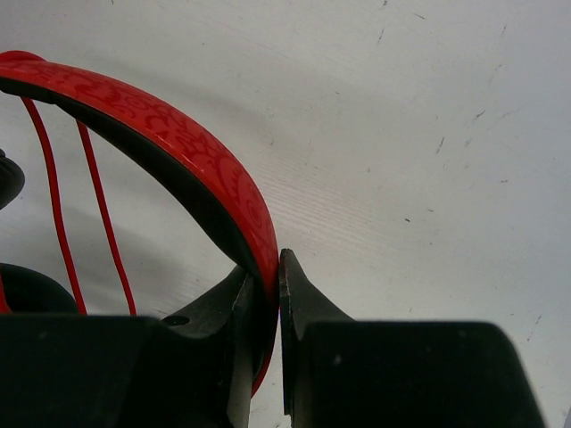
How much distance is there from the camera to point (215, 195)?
0.327 feet

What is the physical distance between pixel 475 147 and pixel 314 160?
13.9 cm

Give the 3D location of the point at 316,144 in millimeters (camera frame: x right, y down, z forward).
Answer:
(25, -61, 286)

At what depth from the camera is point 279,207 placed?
0.282 meters

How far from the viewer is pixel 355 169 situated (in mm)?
287

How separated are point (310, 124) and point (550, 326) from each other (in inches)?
10.49

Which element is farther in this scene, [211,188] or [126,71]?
[126,71]

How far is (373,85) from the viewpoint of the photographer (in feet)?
0.952

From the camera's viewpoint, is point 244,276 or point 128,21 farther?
point 128,21

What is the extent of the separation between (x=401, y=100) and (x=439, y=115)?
1.36 inches

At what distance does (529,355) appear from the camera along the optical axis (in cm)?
29.3

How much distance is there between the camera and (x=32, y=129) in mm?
271

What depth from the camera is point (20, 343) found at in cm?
3.2

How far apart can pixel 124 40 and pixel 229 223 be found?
0.253 meters

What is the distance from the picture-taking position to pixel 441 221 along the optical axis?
0.291 m

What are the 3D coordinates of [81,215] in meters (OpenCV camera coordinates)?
(-0.160, -0.003, 0.272)

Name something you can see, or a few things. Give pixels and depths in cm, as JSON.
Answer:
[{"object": "red headband", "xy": [169, 134], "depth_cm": 9.8}]

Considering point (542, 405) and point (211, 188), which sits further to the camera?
point (211, 188)
